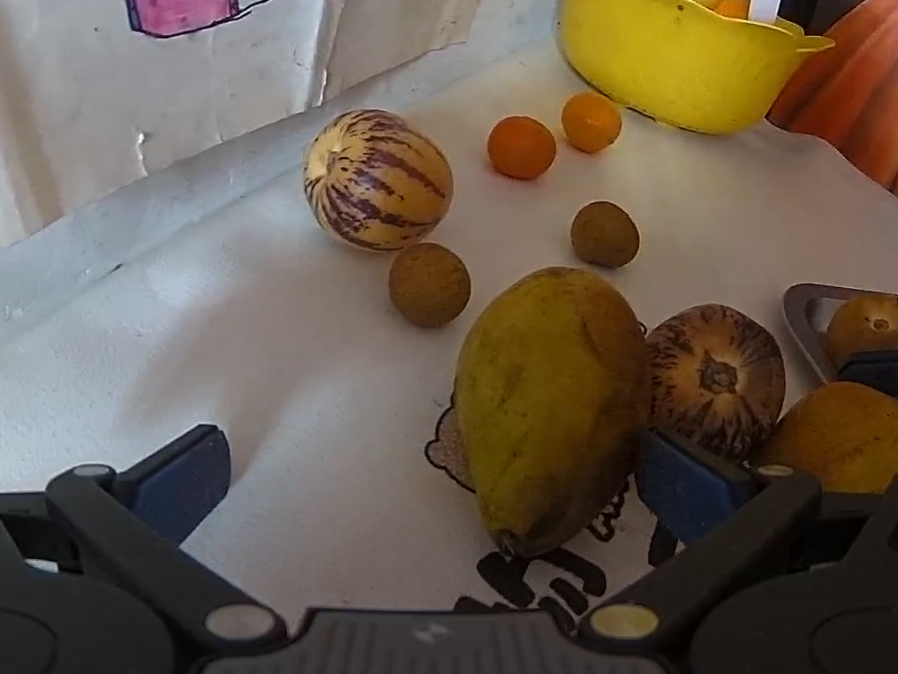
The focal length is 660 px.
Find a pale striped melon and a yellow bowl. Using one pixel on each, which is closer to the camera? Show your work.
Pale striped melon: pixel (379, 185), depth ≈ 21.4 cm
Yellow bowl: pixel (692, 69), depth ≈ 38.0 cm
Comparison: 21.4 < 38.0
Closer: pale striped melon
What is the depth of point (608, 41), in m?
0.40
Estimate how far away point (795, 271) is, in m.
0.32
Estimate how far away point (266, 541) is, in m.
0.14
